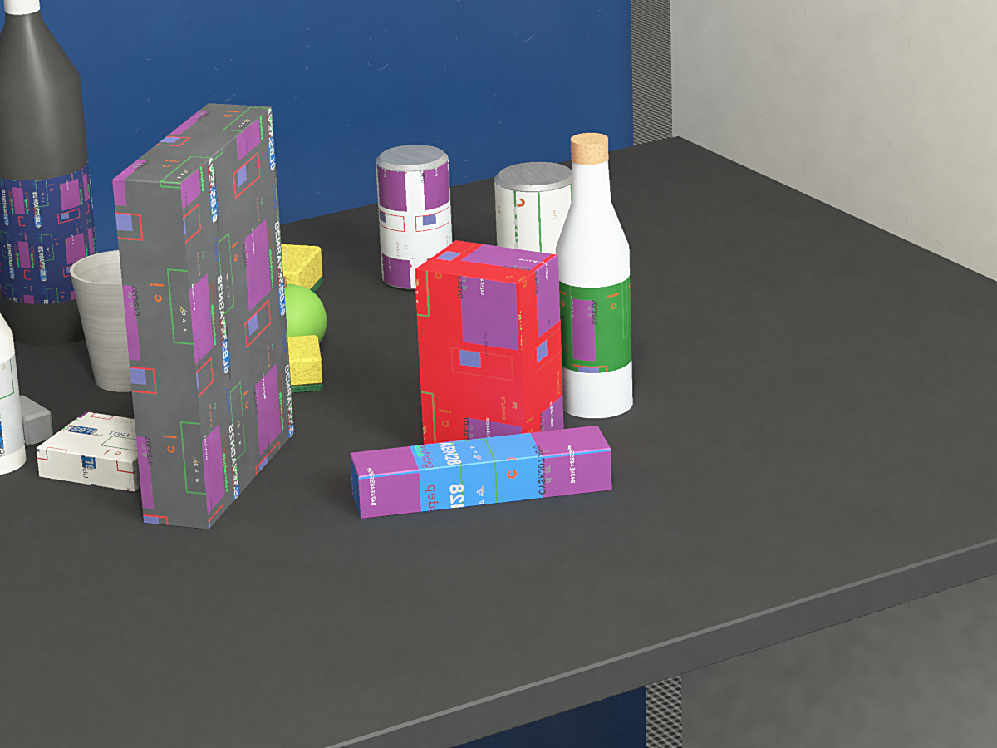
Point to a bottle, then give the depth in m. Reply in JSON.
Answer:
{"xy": [594, 290], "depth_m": 2.415}

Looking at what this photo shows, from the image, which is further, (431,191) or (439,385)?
(431,191)

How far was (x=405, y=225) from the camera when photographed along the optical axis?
271.5 centimetres

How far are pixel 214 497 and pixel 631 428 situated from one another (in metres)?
0.36

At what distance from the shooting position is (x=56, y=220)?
8.567ft

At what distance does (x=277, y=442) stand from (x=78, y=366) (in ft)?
0.89

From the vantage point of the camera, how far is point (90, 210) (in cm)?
264.4

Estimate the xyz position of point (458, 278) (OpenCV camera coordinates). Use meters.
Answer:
(-0.031, -0.074, 2.322)

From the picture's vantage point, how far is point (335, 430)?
2454 mm

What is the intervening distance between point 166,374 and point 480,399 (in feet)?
0.85

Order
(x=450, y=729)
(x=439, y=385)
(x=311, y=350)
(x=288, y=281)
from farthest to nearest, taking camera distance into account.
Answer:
(x=288, y=281) > (x=311, y=350) > (x=439, y=385) > (x=450, y=729)

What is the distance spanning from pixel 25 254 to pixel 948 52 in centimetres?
84.5

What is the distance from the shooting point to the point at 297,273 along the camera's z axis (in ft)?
8.86

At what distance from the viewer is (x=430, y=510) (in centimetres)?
230.4

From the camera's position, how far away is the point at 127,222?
2.21 meters

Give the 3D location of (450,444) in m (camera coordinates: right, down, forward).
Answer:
(-0.037, 0.055, 2.331)

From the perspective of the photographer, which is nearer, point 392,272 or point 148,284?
point 148,284

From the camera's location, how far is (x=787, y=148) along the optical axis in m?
2.96
